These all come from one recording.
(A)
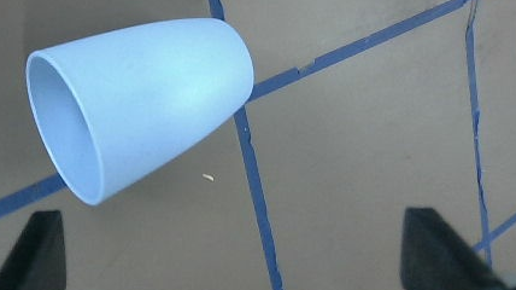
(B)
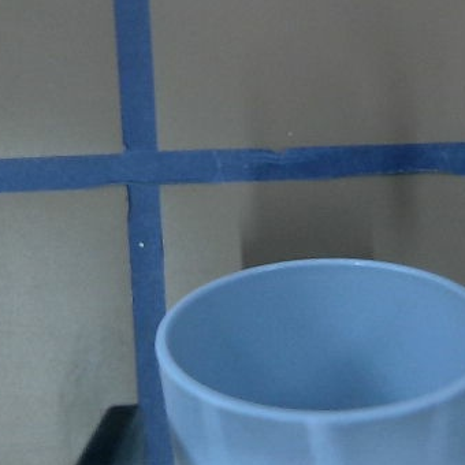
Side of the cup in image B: right.
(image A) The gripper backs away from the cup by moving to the right.
